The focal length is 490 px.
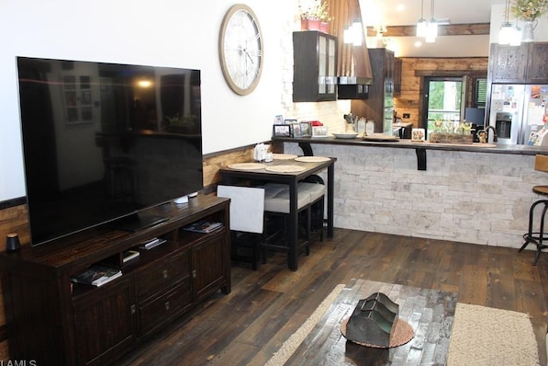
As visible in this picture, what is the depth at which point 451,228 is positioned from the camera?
196 inches

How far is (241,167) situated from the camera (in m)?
4.32

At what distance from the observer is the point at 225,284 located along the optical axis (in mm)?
3641

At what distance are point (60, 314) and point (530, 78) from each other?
715 cm

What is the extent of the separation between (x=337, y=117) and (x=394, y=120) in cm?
314

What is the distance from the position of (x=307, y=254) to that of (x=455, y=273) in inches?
50.7

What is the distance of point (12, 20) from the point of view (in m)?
2.44

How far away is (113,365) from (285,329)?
107 cm

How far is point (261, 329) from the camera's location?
3.17m

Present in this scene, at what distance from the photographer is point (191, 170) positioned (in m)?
3.42

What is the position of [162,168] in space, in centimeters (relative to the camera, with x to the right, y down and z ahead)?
(-71, -9, 312)

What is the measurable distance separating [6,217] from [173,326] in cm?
124

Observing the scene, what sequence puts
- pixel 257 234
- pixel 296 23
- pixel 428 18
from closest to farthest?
pixel 257 234 < pixel 296 23 < pixel 428 18

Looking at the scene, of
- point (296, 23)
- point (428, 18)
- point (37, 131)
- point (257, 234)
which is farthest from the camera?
point (428, 18)

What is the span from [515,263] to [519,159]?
98cm

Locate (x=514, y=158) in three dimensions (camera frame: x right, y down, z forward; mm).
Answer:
(2254, -228, 4621)

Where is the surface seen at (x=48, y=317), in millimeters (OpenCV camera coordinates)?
(-1076, 641, 2321)

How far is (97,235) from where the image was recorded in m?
2.69

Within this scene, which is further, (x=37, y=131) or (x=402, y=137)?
(x=402, y=137)

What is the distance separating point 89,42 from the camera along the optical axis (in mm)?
2907

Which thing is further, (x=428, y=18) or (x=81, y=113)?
(x=428, y=18)

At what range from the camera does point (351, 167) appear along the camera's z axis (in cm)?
528

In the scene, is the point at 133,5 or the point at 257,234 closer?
the point at 133,5
